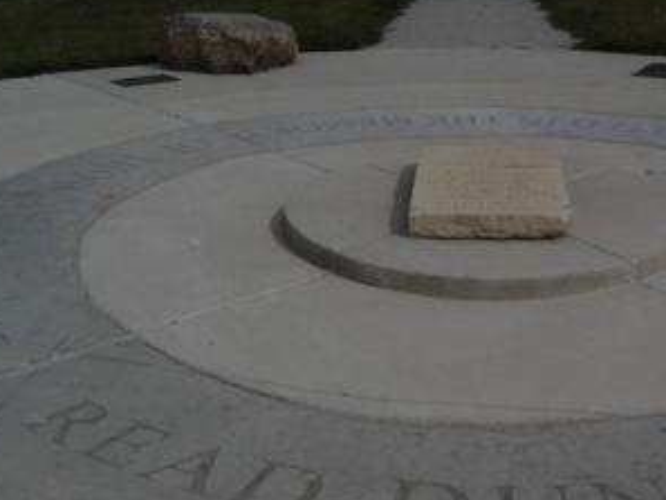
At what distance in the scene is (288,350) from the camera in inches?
167

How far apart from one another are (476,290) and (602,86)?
5434 mm

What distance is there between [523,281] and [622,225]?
955mm

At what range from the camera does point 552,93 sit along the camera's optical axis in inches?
360

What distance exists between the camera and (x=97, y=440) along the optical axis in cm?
363

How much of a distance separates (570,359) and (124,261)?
8.09ft

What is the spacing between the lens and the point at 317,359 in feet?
13.6

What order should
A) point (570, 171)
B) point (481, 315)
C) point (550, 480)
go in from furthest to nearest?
1. point (570, 171)
2. point (481, 315)
3. point (550, 480)

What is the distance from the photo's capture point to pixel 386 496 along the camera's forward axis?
10.5ft

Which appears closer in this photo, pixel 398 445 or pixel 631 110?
pixel 398 445

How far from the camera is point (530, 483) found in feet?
10.5

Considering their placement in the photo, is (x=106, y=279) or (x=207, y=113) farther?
(x=207, y=113)

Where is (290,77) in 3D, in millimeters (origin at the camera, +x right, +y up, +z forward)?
(-429, 1769, 10256)

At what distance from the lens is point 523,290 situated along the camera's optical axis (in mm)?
4626

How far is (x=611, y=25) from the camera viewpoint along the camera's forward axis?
1298cm

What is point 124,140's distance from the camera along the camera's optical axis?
787 cm

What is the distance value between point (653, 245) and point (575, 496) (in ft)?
7.09

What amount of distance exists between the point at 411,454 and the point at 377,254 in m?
1.70

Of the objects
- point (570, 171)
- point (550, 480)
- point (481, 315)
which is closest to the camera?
point (550, 480)

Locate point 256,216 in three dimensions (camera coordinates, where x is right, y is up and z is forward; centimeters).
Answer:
(-44, 20, 596)

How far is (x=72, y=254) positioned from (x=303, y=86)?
474 centimetres

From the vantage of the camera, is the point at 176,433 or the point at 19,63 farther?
the point at 19,63

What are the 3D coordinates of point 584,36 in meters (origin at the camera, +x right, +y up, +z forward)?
(3.22, 2.75, 12.45)
